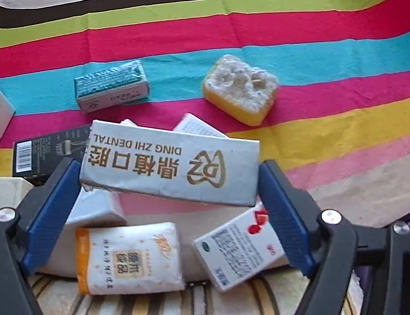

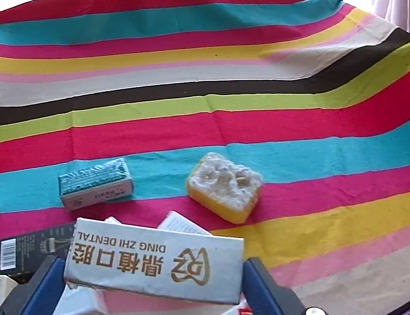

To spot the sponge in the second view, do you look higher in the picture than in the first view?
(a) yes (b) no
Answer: (b)
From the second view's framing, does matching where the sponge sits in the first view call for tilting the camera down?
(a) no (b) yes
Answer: (b)
